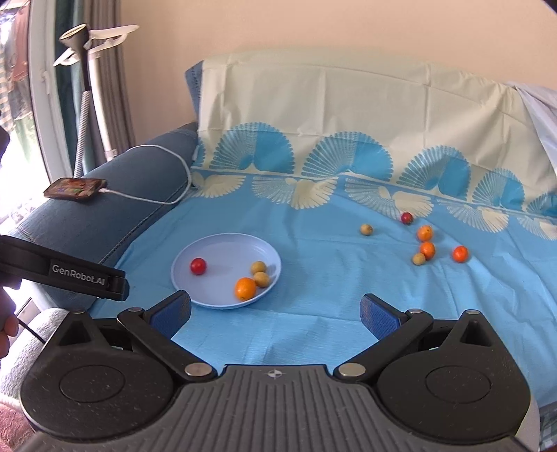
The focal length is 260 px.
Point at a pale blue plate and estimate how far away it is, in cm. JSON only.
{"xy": [212, 250], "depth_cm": 49.4}
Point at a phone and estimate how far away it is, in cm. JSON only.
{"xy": [76, 189], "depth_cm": 39.9}
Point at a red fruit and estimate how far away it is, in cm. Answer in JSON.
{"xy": [197, 266], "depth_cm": 43.7}
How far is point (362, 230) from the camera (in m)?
0.536
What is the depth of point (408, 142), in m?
0.641
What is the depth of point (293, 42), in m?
0.697
